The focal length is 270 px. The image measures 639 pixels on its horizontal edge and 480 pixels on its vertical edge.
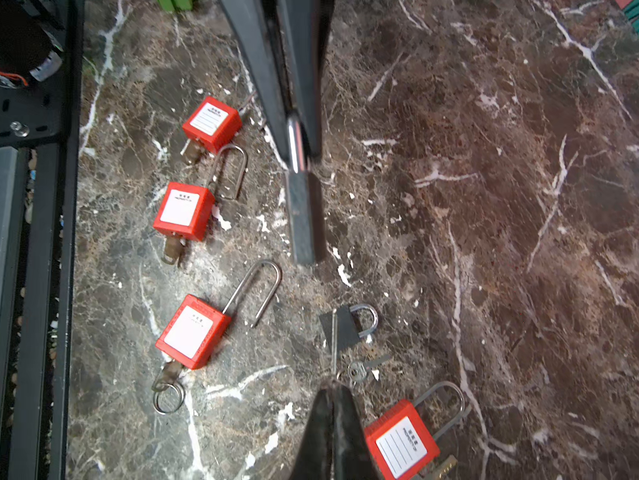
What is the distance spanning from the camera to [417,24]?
0.35 m

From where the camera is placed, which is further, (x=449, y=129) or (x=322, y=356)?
(x=449, y=129)

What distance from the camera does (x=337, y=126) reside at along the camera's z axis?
12.13 inches

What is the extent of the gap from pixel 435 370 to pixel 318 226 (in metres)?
0.21

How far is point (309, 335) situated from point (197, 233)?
13.6cm

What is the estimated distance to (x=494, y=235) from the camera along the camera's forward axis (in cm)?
26.9

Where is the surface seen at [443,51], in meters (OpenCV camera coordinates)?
(0.158, -0.223, 0.342)

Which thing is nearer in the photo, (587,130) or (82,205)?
(82,205)

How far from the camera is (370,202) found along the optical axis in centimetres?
28.1

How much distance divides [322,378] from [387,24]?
1.325 ft

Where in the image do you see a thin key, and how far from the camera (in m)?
[334, 343], 0.233 m

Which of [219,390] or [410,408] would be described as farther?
[219,390]

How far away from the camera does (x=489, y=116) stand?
31.2cm

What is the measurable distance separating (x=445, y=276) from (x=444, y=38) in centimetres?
29.3

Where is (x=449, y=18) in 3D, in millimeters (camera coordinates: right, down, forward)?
(174, -275, 359)

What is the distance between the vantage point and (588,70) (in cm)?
33.1

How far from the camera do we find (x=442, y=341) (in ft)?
0.79

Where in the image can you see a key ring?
[356, 371]

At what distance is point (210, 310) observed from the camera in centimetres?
23.0
